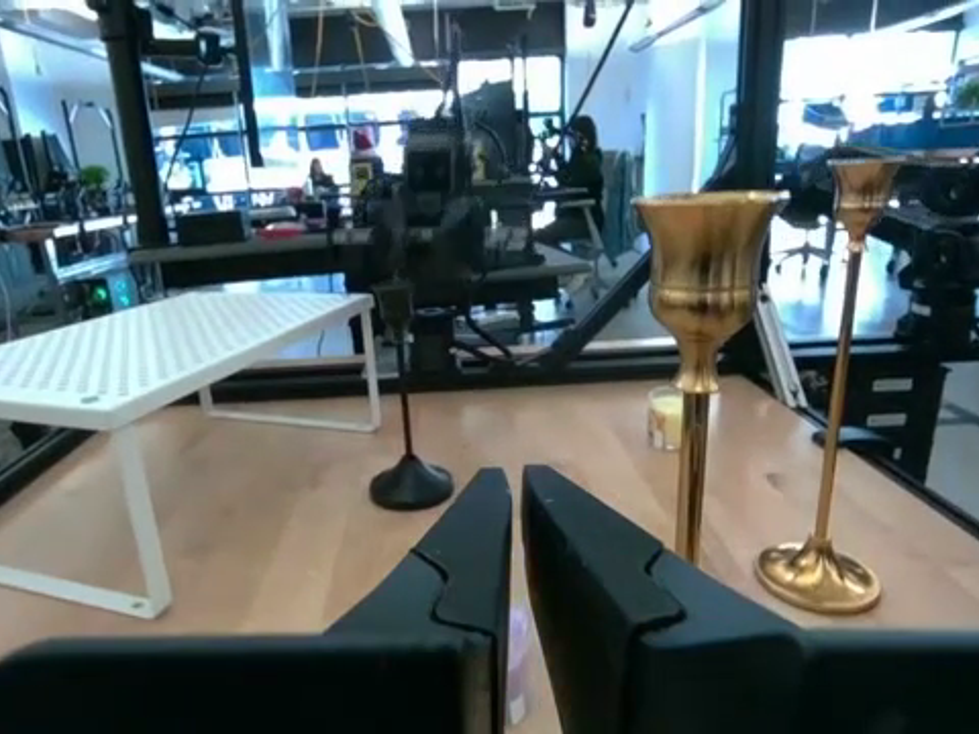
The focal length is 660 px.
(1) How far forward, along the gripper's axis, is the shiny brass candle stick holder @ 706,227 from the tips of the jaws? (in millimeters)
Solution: 41
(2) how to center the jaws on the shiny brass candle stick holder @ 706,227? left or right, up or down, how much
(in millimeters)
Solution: 43 right / 37 up
